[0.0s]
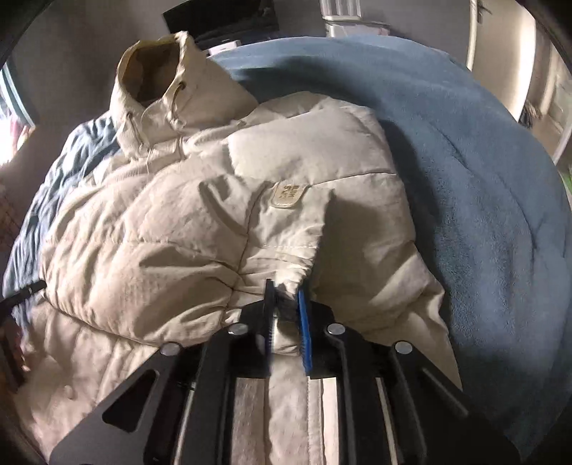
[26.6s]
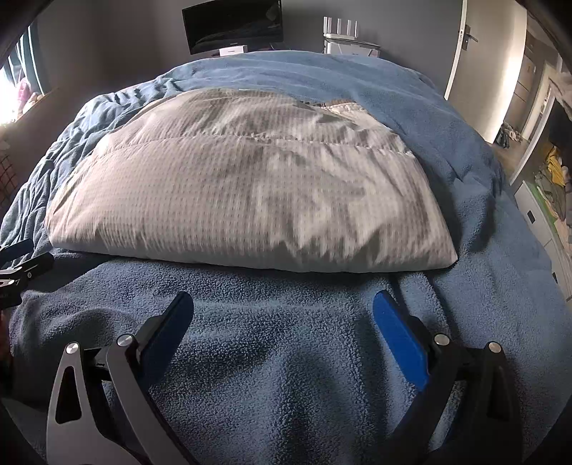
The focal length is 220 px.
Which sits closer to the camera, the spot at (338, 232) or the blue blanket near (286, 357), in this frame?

the blue blanket near (286, 357)

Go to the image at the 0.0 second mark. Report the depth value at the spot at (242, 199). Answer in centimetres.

around 15 cm

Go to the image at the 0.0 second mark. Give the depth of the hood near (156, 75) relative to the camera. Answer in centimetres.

around 29 cm

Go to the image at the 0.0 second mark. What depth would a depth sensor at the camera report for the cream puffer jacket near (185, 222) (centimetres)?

around 14 cm

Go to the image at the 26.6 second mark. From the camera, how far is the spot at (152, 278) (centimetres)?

around 19 cm

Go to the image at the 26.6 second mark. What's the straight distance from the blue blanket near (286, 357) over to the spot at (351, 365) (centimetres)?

around 5 cm

